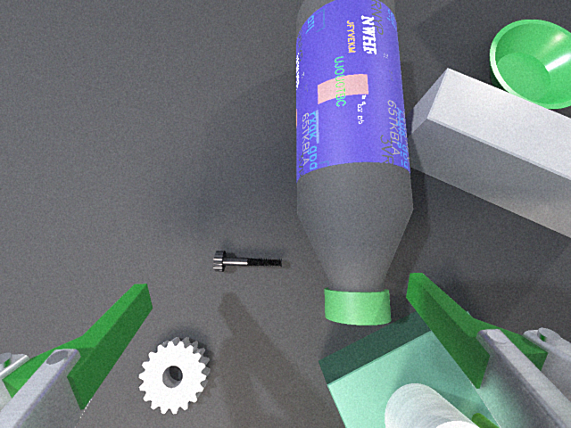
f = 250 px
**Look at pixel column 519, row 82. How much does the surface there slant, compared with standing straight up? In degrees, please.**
Approx. 90 degrees

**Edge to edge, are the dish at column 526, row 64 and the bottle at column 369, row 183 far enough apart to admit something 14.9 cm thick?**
No

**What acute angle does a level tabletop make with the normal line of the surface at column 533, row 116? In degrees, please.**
Approx. 90 degrees

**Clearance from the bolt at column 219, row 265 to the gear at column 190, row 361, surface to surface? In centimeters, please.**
Approx. 3.9 cm

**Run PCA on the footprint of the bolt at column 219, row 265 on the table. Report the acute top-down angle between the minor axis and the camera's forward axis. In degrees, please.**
Approx. 2 degrees

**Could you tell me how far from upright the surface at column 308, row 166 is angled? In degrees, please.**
Approx. 32 degrees

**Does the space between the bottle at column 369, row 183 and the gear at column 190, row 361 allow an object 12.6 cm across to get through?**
No

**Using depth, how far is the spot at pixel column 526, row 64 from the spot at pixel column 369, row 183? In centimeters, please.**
Approx. 17.9 cm

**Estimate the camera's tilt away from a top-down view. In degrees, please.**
Approx. 11 degrees

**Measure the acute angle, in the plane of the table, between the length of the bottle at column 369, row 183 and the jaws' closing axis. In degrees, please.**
Approx. 88 degrees

